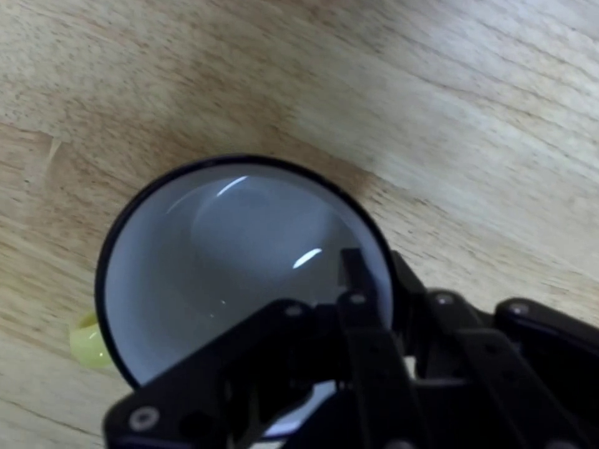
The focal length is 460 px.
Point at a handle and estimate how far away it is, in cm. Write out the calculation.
Location: (90, 345)
Endpoints: (79, 321), (95, 368)
Apparent size = √((95 - 79)² + (368 - 321)²) = 50 px
Real size ≈ 2.7 cm
Depth = focal length × real size / apparent size = 460 × 2.7 / 50 = 24.8 cm
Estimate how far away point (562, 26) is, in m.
0.217
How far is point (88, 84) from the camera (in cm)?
22.1
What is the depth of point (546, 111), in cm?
22.5
